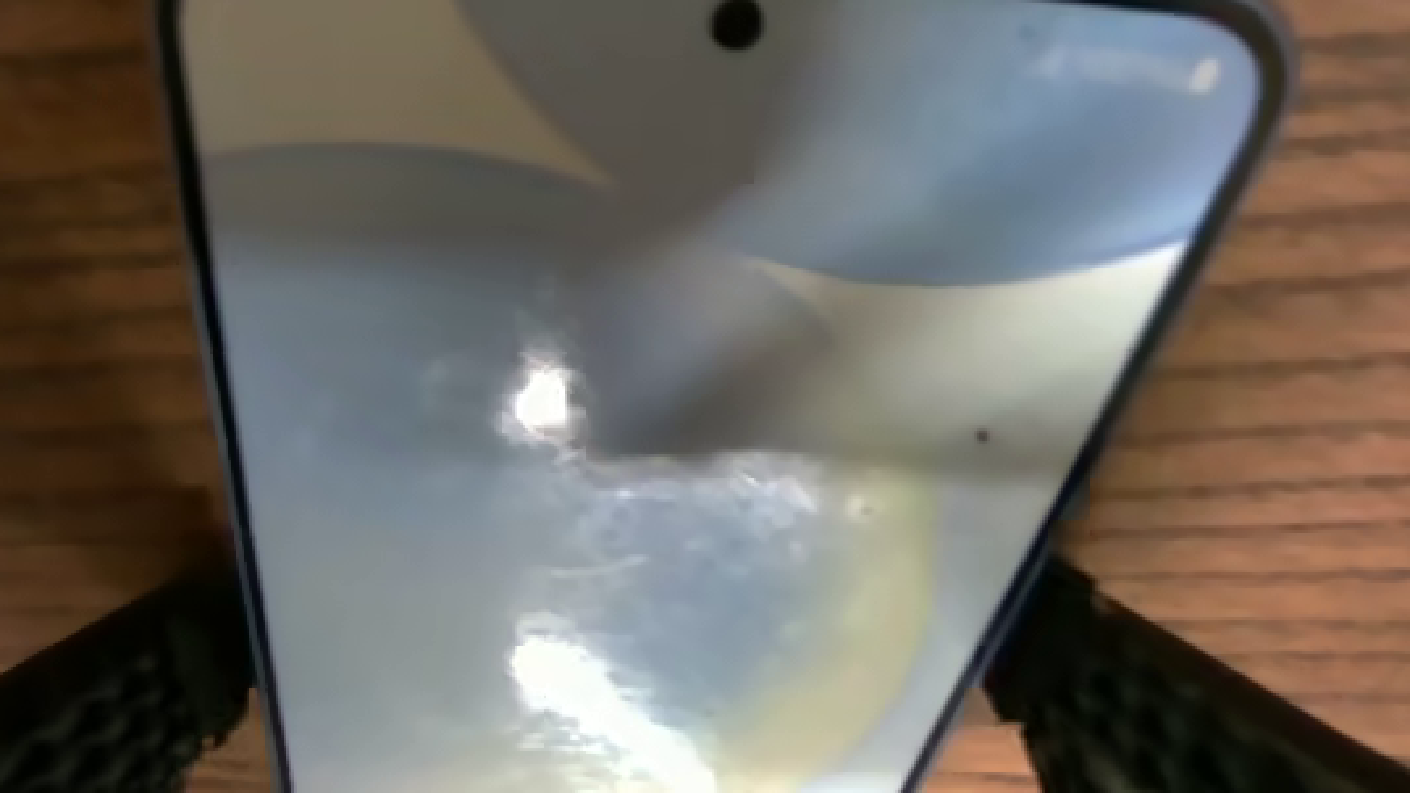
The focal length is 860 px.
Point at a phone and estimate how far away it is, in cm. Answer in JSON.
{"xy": [705, 216], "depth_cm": 6.3}
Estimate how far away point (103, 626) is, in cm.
8.0
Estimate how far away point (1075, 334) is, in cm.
6.9
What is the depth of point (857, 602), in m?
0.084
